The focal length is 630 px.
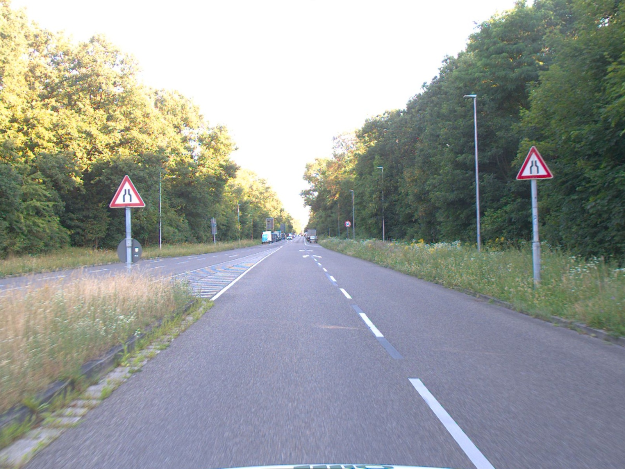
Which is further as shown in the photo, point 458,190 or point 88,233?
point 88,233

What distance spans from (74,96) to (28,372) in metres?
53.0

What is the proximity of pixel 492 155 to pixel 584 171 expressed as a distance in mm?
14190

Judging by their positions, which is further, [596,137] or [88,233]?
[88,233]

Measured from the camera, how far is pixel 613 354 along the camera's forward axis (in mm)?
8425

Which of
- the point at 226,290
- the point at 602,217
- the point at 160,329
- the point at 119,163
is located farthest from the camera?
the point at 119,163

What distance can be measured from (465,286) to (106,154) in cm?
4092

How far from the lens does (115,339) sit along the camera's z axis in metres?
8.08

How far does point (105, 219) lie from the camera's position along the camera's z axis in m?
58.4

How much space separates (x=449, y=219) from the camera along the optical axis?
4020 cm

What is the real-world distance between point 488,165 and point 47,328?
34835 mm

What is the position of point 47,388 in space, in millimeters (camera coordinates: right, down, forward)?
(-2358, 1302, 5613)

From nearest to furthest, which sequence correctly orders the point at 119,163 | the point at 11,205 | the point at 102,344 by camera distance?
the point at 102,344, the point at 11,205, the point at 119,163

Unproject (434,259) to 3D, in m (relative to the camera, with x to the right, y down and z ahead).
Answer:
(4.58, 0.91, 23.71)

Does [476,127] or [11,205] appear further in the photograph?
[11,205]

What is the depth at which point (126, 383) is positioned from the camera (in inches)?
262

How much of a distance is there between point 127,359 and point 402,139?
58848 millimetres

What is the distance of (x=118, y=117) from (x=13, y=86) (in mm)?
9390

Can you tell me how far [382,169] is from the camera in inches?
2789

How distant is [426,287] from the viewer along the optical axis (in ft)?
62.6

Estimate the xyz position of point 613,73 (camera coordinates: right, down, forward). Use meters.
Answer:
(8.02, -4.09, 16.82)

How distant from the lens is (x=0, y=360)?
18.1 ft

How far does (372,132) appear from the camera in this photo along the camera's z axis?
3111 inches
